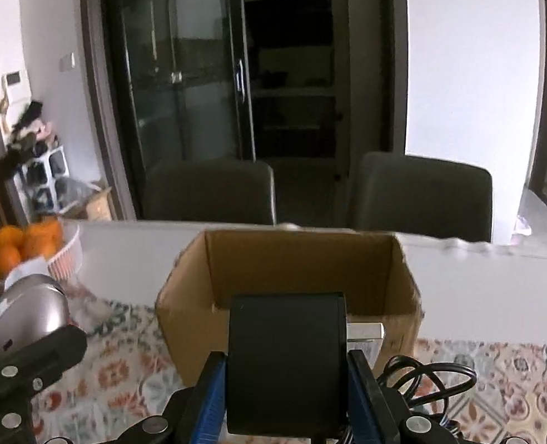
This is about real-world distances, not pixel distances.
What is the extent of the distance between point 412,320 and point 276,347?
18.8cm

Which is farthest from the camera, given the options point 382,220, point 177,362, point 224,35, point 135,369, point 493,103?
point 224,35

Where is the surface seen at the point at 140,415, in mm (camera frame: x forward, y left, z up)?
(343, 165, -227)

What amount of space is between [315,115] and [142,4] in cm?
141.5

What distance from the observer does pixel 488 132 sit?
1.263 meters

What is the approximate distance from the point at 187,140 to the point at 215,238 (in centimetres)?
148.2

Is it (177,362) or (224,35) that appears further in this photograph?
(224,35)

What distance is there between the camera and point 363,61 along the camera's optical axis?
1.471 meters

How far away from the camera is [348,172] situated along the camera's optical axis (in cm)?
174.2

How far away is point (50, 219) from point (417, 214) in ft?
3.000

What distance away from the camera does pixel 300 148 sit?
258.4 centimetres

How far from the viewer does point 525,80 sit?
3.619ft

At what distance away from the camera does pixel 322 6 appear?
1.865 meters

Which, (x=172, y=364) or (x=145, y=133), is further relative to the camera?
(x=145, y=133)

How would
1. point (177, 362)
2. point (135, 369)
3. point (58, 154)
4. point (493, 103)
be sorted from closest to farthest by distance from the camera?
1. point (177, 362)
2. point (135, 369)
3. point (493, 103)
4. point (58, 154)

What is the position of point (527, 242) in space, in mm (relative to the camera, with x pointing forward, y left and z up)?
(2021, -1865, -75)

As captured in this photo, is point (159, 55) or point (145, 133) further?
point (145, 133)

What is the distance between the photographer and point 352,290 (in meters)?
0.412

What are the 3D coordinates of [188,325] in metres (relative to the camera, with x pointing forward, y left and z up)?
(0.290, 0.077, -0.091)

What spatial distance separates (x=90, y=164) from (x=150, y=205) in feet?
4.090

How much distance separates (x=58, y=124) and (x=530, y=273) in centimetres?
230.1

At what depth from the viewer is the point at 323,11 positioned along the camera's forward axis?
188.3cm

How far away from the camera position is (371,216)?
2.827 feet
